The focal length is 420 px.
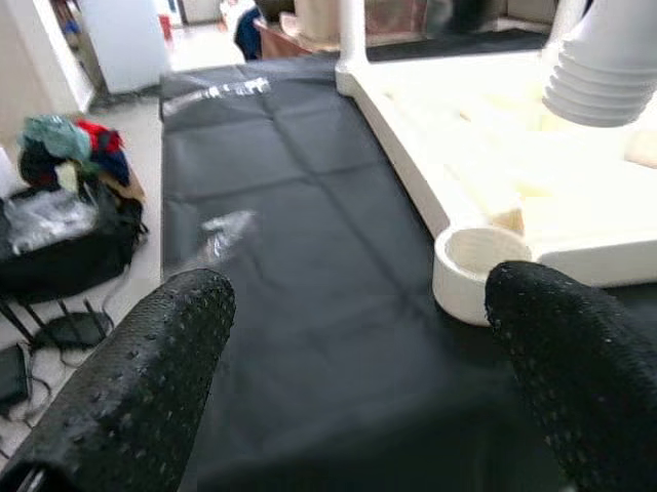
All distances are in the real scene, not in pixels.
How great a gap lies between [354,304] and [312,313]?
0.092 feet

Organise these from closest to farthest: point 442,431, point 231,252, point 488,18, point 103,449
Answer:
point 103,449 < point 442,431 < point 231,252 < point 488,18

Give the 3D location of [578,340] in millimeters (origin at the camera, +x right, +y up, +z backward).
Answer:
(41, -17, -70)

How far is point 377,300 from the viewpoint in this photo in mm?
275

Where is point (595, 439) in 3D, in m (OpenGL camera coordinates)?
(0.040, -0.030, -0.064)

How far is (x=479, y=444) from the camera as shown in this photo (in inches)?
8.40

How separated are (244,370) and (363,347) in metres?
0.07

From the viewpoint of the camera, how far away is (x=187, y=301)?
0.08 metres

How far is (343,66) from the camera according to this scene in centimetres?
63.9

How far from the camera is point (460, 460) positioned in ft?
0.70

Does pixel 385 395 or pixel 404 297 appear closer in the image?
pixel 385 395

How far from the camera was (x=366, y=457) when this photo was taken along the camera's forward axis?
0.656ft

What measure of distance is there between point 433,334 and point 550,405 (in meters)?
0.18

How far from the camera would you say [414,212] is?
0.36m

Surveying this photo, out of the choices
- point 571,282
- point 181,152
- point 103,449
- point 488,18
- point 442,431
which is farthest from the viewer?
point 488,18

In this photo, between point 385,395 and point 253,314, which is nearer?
point 385,395

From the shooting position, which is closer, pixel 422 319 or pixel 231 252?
pixel 422 319

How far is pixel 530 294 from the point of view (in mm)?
85

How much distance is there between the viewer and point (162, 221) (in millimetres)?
360

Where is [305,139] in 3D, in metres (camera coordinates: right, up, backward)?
(-0.036, 0.120, -0.491)

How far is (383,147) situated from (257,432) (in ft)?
1.14

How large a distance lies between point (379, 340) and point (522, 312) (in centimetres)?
16.8

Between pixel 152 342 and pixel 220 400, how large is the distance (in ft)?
0.56
